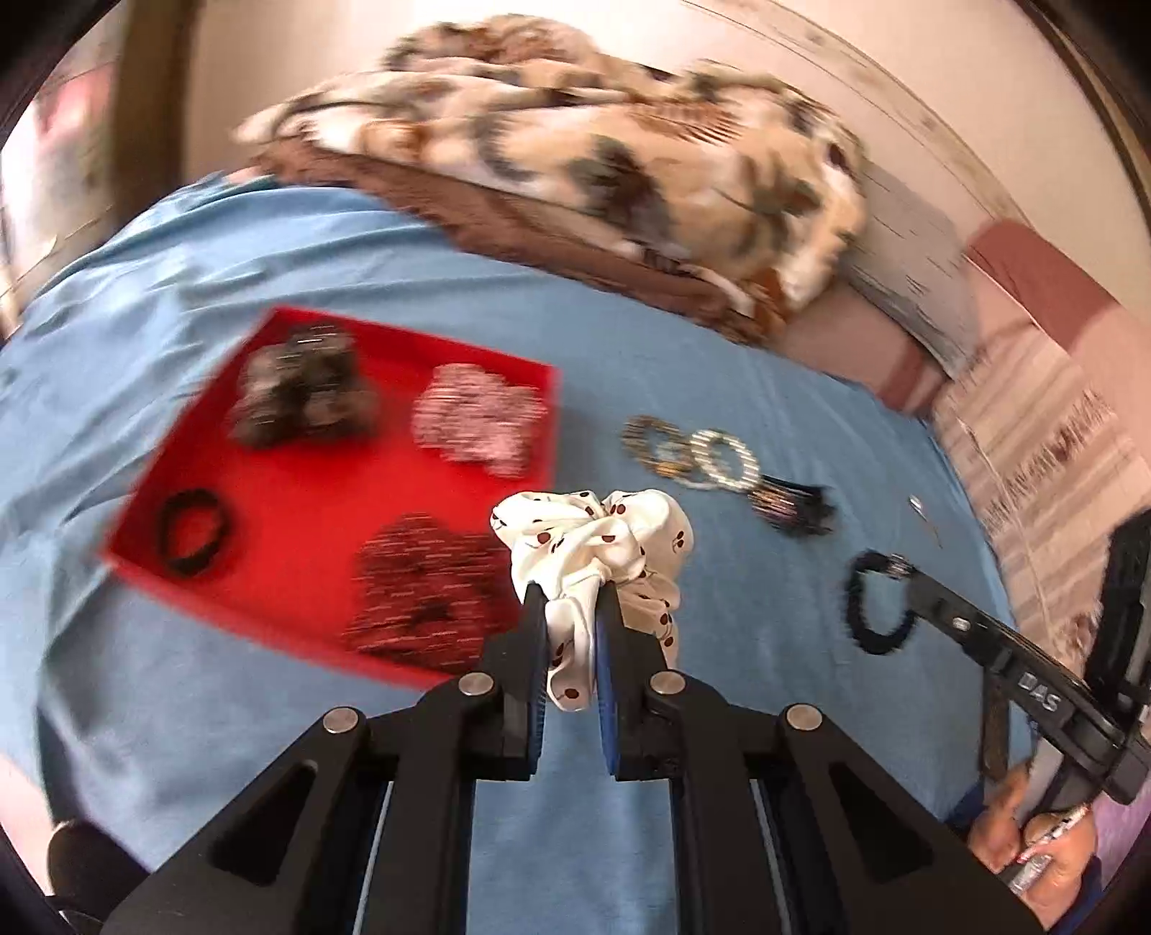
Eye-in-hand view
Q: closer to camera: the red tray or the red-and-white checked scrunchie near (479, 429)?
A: red tray
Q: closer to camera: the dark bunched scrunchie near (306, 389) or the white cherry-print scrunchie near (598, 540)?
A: white cherry-print scrunchie
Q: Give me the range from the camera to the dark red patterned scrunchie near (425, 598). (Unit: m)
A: 0.189
